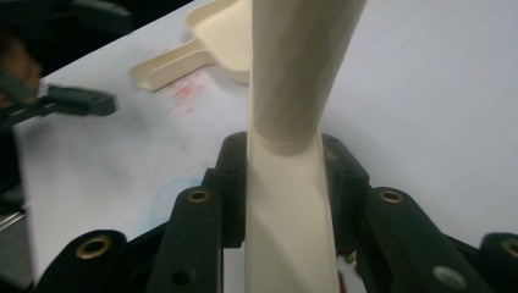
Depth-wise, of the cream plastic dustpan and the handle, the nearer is the handle.
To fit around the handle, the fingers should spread 1.3 inches.
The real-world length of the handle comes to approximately 3.3 inches.
